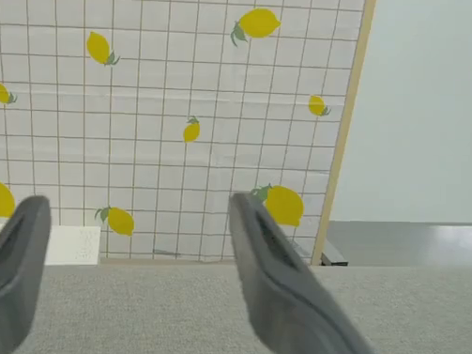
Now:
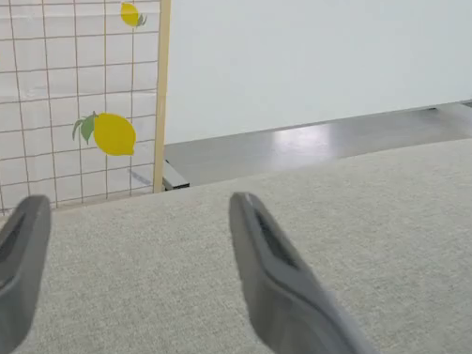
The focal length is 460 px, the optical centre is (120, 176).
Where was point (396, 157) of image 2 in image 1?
out of view
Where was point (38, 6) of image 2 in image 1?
[239, 93]
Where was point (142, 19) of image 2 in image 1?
[326, 110]
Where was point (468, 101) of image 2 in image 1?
out of view
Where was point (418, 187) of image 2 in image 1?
out of view
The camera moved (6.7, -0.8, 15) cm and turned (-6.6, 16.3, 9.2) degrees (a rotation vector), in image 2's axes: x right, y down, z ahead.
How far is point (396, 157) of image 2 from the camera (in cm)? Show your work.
In image 1: out of view, so can't triangulate
Depth ≈ 42.2 cm
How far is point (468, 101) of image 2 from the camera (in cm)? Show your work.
In image 1: out of view, so can't triangulate
Depth ≈ 141.0 cm
